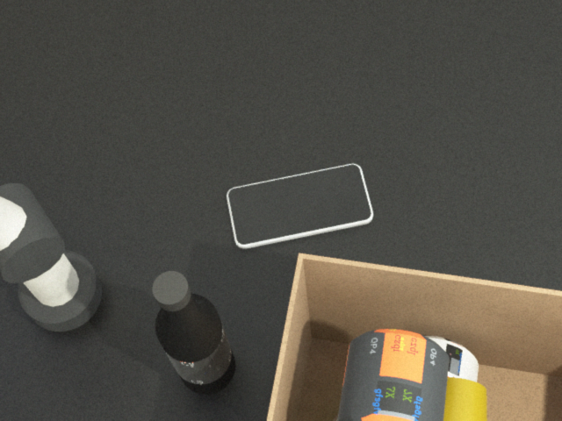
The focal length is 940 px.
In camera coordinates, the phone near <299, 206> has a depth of 1057 millimetres.
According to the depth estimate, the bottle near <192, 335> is 837 millimetres from the camera.
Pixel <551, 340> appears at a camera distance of 869 millimetres.
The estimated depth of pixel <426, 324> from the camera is 892 millimetres.
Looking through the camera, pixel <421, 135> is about 1096 millimetres away.
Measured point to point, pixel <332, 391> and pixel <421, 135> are 323 millimetres apart.
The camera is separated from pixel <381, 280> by 811 millimetres.
